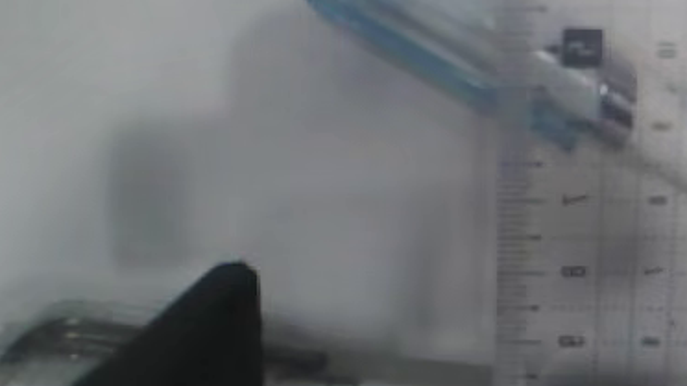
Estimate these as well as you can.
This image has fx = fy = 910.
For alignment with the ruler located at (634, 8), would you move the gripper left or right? Looks like right.
